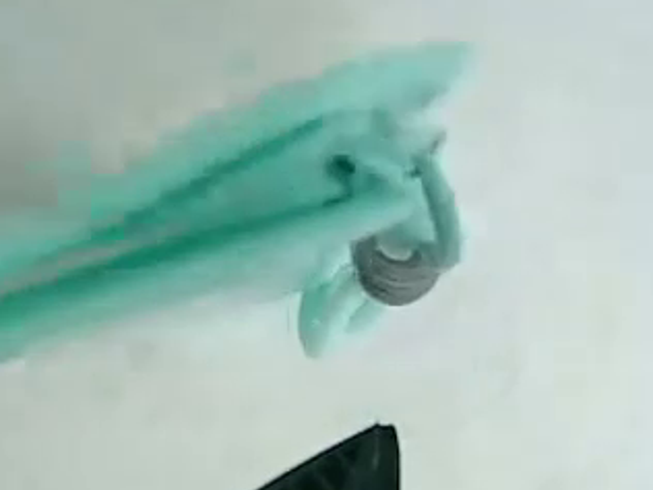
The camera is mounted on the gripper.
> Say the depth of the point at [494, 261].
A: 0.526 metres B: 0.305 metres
B
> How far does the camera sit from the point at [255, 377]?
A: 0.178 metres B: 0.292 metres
B
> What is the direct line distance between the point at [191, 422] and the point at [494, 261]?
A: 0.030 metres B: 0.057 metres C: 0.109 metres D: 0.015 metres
C
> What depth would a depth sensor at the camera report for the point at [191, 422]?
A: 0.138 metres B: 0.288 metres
B
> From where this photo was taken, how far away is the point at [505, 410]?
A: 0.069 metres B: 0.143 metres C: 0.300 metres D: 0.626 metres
C
